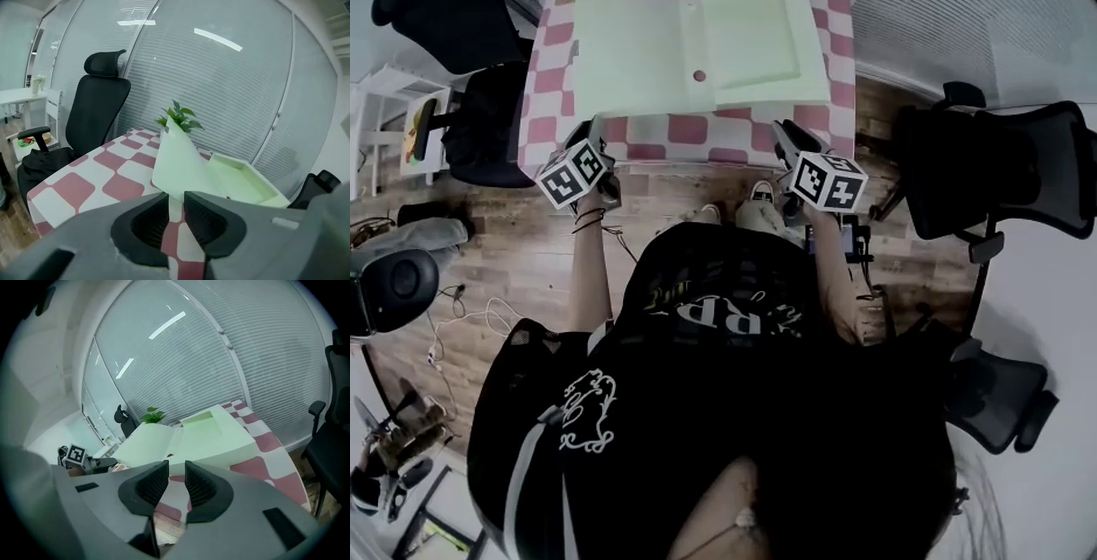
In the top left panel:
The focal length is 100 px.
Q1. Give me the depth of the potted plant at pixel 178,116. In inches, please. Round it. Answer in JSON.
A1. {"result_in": 16}

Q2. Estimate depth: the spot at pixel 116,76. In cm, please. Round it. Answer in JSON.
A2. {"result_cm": 44}

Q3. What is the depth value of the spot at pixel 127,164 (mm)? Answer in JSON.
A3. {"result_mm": 273}

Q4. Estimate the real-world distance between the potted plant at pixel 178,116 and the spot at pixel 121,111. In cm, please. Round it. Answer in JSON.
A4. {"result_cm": 46}

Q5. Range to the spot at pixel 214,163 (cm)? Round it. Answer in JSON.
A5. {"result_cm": 46}

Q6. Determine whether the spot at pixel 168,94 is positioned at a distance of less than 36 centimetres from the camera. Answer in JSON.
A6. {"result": false}

